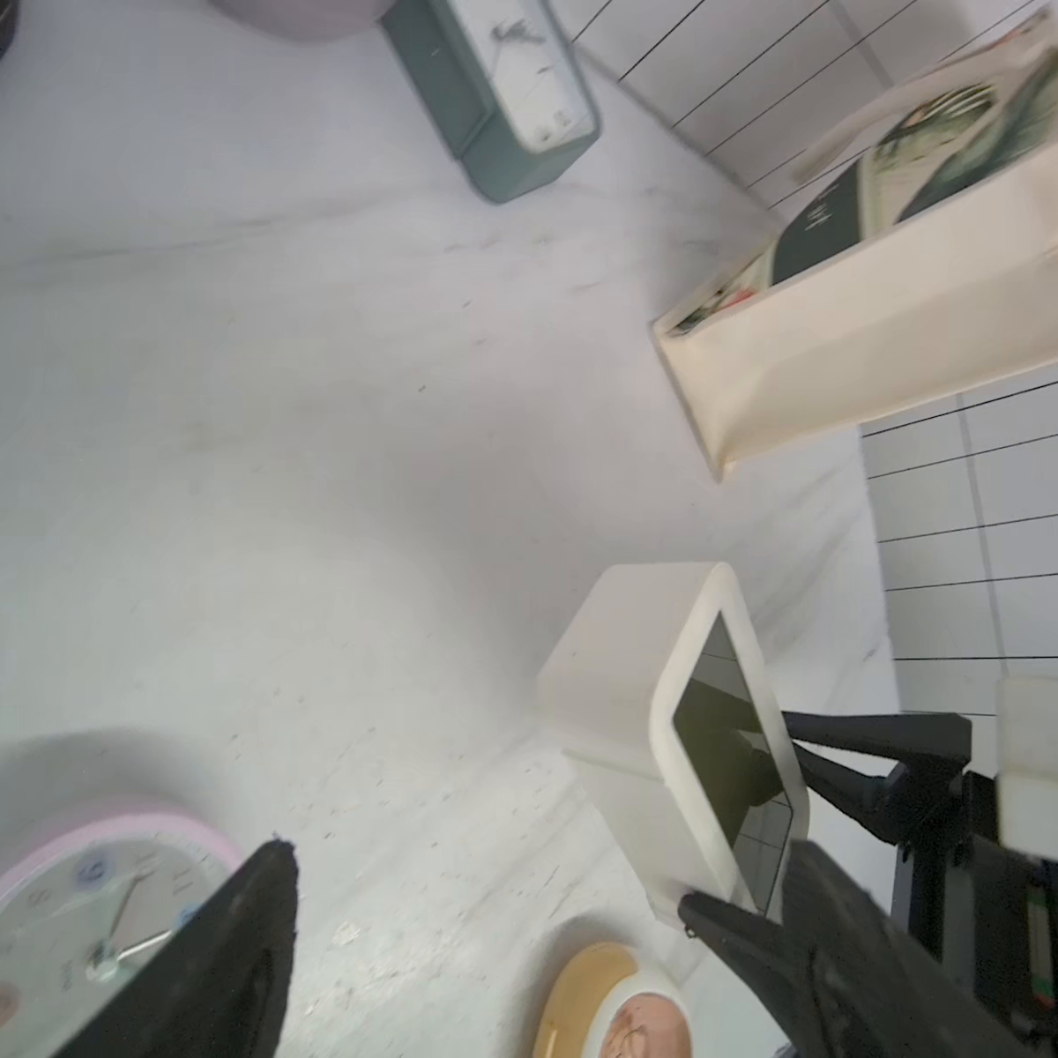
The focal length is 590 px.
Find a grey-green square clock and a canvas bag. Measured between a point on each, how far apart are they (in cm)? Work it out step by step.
Grey-green square clock: at (488, 53), depth ≈ 33.2 cm
Canvas bag: at (946, 273), depth ≈ 36.0 cm
Difference across the image ≈ 29.4 cm
Depth difference = 36.0 - 33.2 = 2.8 cm
Distance = sqrt(difference across the image^2 + depth difference^2) = sqrt(29.4^2 + 2.8^2) = 29.5 cm
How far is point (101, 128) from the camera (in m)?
0.230
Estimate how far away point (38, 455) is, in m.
0.202
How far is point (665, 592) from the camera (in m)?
0.189
